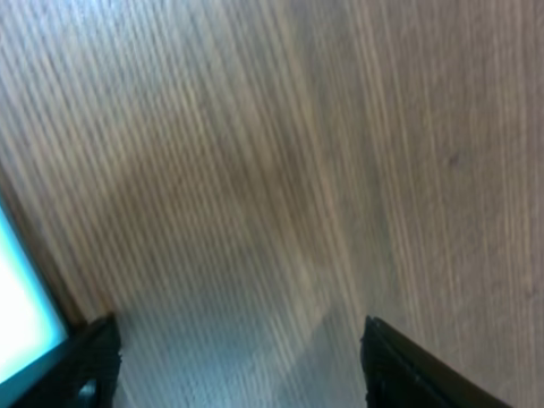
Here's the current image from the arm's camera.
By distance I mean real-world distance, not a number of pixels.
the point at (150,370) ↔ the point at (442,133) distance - 11.0 cm
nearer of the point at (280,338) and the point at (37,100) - the point at (37,100)
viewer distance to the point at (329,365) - 12.3 cm
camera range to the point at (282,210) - 10.3 cm
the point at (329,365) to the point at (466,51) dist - 10.5 cm
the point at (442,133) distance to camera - 11.5 cm
